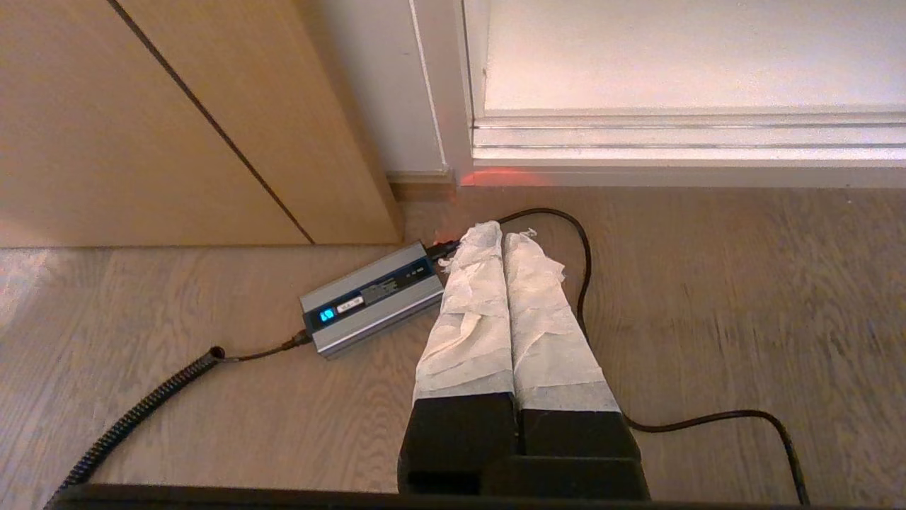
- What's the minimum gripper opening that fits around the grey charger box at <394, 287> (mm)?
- 108mm, roughly.
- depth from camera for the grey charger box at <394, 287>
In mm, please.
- I'd estimate 755mm.
